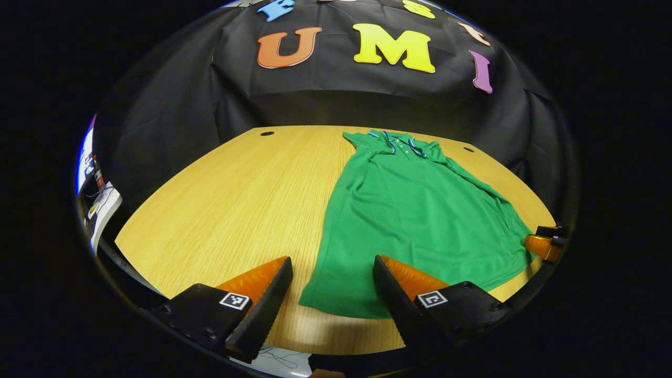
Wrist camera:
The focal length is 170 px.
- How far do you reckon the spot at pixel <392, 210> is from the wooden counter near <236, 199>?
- Approx. 23.9 centimetres.
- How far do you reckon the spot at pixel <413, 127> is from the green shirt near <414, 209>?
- Approx. 57.2 centimetres.
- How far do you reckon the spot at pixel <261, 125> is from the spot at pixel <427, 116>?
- Approx. 74.1 centimetres.
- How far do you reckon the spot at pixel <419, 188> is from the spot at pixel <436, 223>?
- Approx. 8.6 centimetres.
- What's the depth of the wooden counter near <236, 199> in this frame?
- Approx. 23.8 centimetres.
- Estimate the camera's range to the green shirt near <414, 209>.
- Approx. 22.1 centimetres.
